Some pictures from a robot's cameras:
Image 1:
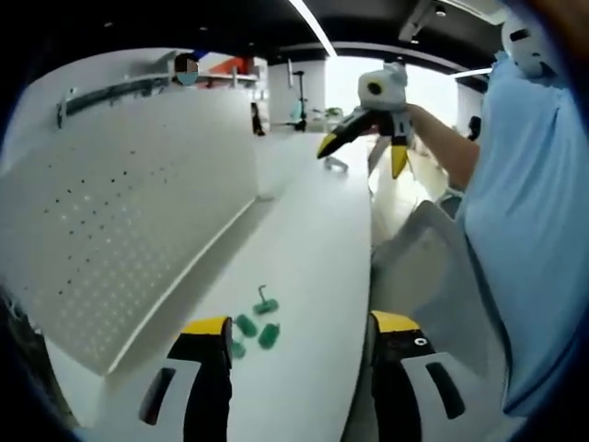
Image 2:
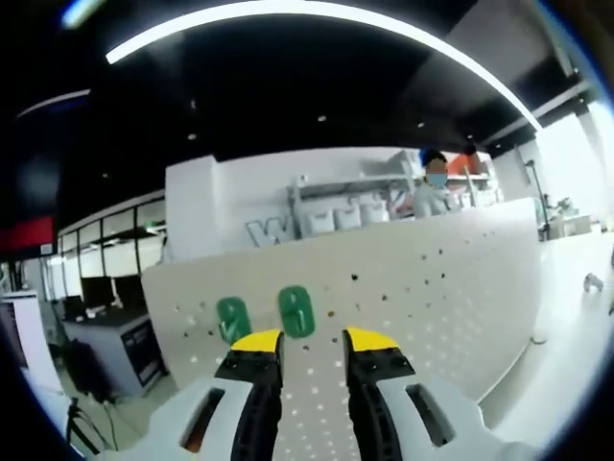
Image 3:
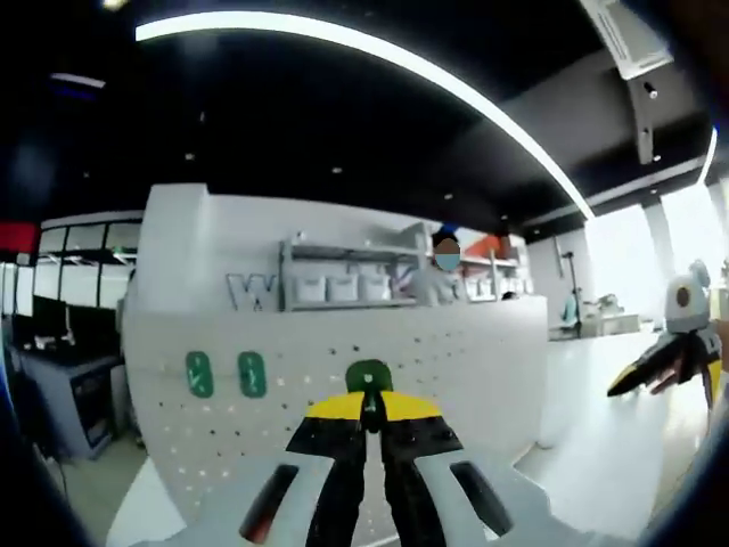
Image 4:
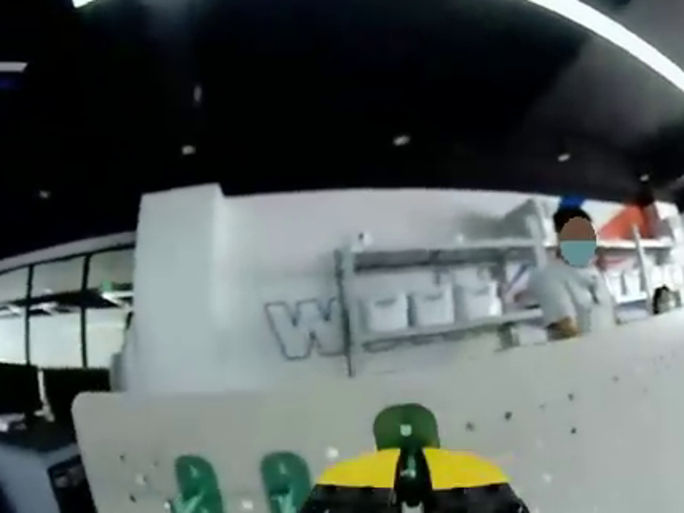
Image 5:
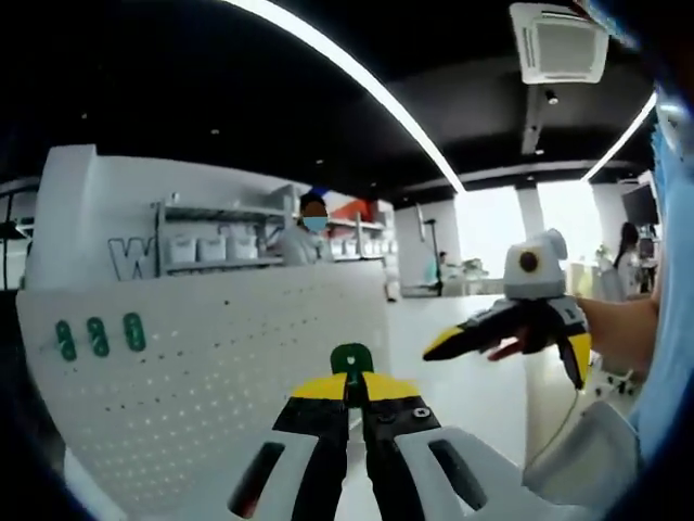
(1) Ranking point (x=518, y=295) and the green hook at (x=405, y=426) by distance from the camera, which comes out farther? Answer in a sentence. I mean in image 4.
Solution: As for point (x=518, y=295) and the green hook at (x=405, y=426), the farther away is point (x=518, y=295).
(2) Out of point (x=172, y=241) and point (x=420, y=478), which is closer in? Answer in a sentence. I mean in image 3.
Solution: Looking at point (x=172, y=241) and point (x=420, y=478), what sits nearer the lens is point (x=420, y=478).
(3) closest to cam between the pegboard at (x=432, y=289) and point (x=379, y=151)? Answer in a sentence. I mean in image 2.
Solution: Between point (x=379, y=151) and the pegboard at (x=432, y=289), the nearer to the camera turns out to be the pegboard at (x=432, y=289).
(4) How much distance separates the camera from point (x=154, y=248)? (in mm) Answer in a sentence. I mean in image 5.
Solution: Along the camera's viewing axis, point (x=154, y=248) is 1815 millimetres out.
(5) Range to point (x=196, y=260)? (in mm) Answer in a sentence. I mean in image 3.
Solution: Point (x=196, y=260) is at a depth of 1976 millimetres.
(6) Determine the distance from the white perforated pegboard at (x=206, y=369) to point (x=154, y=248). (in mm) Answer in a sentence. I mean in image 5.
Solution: The actual distance between the white perforated pegboard at (x=206, y=369) and point (x=154, y=248) is close to 2526 millimetres.
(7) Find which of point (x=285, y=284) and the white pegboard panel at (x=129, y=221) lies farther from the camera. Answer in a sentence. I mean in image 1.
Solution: In terms of distance to the camera, between point (x=285, y=284) and the white pegboard panel at (x=129, y=221) the larger belongs to point (x=285, y=284).
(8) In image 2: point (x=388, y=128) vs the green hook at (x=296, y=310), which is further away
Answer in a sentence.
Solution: Of point (x=388, y=128) and the green hook at (x=296, y=310), the more remote from the camera is point (x=388, y=128).
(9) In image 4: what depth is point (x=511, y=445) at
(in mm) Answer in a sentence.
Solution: Point (x=511, y=445) sits 159 millimetres from the camera.
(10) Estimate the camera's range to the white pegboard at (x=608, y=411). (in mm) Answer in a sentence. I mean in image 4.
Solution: The white pegboard at (x=608, y=411) sits 166 millimetres from the camera.
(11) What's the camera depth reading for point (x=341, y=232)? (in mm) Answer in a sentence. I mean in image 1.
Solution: Relative to the camera, point (x=341, y=232) sits at a depth of 486 millimetres.
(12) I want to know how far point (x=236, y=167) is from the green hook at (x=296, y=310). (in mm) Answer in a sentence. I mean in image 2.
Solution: Measured in 3D, the distance from point (x=236, y=167) to the green hook at (x=296, y=310) is 2825 millimetres.
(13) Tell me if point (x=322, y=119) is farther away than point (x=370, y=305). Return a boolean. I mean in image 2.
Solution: true
